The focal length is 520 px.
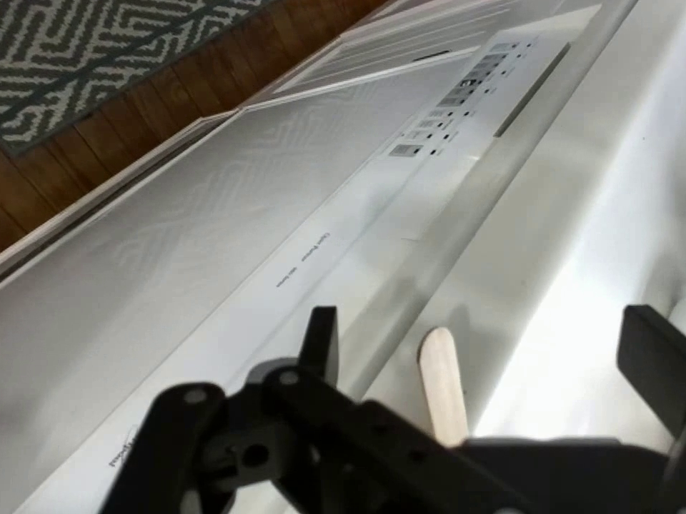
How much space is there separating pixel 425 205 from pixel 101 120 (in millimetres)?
820

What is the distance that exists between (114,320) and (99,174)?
61.2cm

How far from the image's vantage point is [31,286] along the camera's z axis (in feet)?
2.32

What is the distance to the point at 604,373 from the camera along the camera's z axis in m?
0.25

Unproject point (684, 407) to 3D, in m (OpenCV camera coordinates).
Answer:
(0.083, 0.037, 0.121)

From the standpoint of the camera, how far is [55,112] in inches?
36.20

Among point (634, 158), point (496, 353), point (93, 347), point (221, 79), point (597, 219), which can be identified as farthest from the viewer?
point (221, 79)

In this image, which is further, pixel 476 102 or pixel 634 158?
pixel 476 102

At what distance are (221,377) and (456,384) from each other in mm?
168

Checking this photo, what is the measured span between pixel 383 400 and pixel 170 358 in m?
0.20

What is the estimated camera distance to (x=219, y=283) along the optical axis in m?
0.41

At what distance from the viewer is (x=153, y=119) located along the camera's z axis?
40.46 inches

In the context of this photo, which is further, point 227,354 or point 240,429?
point 227,354

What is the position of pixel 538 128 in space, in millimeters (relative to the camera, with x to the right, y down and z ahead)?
(116, -76, 304)

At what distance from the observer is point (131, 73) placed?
0.99 m

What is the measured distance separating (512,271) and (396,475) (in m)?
0.15

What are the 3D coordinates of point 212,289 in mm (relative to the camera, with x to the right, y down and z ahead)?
(-98, 25, 404)

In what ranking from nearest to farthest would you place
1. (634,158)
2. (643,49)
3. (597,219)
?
1. (597,219)
2. (634,158)
3. (643,49)

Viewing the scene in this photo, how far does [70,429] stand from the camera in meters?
0.34

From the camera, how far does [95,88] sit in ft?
3.14

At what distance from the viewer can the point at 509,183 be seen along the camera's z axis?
270mm

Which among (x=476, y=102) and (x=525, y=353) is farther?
(x=476, y=102)

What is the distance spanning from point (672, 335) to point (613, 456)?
56mm
